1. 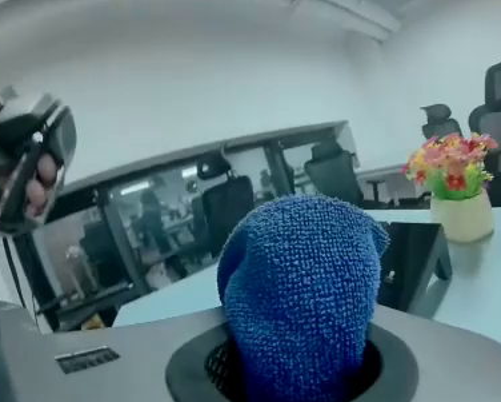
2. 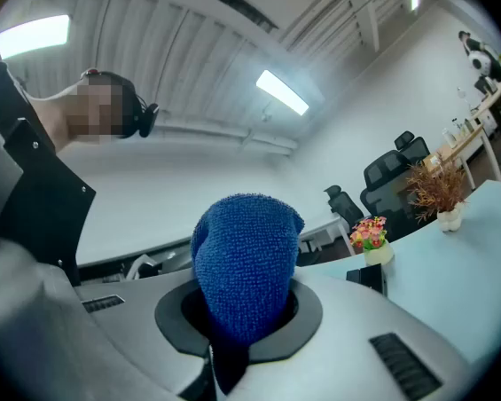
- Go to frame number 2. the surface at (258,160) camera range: 3.74 m.
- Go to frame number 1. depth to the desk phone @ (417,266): 0.18 m.
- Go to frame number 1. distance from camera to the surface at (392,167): 1.77 m.
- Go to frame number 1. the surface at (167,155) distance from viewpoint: 1.81 m.
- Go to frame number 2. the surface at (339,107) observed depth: 2.45 m.
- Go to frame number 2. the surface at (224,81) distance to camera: 1.69 m.
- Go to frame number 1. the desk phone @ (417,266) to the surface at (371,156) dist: 3.07 m.
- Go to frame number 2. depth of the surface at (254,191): 2.94 m.
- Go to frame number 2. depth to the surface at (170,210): 1.74 m.
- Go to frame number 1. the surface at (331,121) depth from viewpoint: 2.42 m.
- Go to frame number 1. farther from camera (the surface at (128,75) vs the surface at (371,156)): The surface at (371,156).
